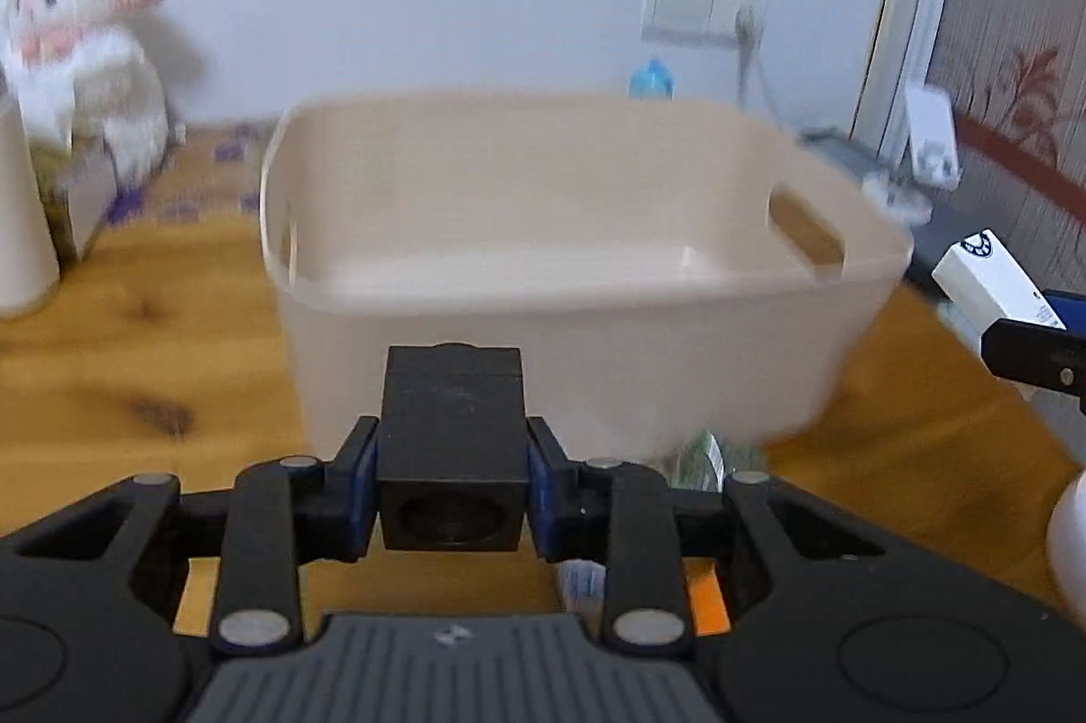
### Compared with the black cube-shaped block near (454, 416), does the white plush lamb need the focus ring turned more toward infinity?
Yes

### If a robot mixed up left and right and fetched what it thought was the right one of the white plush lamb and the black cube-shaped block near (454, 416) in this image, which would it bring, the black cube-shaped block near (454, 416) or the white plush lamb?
The white plush lamb

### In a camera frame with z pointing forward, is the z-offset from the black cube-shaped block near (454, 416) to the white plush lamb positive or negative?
Positive

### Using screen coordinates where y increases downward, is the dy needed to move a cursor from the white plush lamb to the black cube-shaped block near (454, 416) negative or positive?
Positive

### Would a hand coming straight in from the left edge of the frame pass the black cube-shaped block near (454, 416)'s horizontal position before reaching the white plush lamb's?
No

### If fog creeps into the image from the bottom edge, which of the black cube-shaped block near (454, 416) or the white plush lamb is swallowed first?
The black cube-shaped block

